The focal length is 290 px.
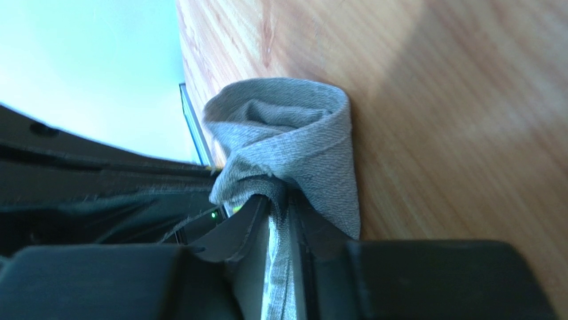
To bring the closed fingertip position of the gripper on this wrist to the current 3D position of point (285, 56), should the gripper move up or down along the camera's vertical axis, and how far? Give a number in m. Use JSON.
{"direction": "up", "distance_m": 0.071}

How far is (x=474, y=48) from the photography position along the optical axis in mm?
65

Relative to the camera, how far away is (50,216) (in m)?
0.114

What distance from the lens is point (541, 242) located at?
6.2 cm

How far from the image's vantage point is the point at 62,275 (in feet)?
0.106

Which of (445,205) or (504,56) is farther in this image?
(445,205)

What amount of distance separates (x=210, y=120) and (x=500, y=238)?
11.1cm

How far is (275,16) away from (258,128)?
7.1 cm

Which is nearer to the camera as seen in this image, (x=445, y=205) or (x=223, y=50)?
(x=445, y=205)

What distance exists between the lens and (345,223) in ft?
0.386

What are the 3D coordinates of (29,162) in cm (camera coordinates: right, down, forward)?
(-9.2, 0.1, 10.4)

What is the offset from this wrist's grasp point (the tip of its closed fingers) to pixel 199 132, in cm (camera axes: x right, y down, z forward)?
(-14.9, -6.7, 37.8)

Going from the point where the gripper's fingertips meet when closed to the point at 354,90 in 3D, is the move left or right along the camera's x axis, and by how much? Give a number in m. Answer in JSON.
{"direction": "right", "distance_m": 0.028}

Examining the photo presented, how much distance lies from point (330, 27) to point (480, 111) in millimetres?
65

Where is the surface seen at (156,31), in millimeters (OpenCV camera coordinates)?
(-221, -227, 507)

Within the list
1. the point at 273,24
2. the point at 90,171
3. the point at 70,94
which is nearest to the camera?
the point at 90,171

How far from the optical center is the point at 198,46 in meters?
0.350

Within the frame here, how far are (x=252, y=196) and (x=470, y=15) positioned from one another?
9.8 cm

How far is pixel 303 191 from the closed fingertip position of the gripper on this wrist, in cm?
3.4

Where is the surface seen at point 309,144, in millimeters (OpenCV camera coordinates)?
(11, -5, 104)

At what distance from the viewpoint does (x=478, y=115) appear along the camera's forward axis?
0.223 ft

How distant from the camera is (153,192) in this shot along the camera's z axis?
0.121 m

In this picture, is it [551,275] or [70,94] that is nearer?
[551,275]

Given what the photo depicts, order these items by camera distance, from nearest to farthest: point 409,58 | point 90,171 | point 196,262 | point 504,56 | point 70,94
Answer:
1. point 196,262
2. point 504,56
3. point 409,58
4. point 90,171
5. point 70,94

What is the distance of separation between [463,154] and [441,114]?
1.2 cm

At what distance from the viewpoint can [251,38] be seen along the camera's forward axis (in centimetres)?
18.7

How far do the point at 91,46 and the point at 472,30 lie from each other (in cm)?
58.0
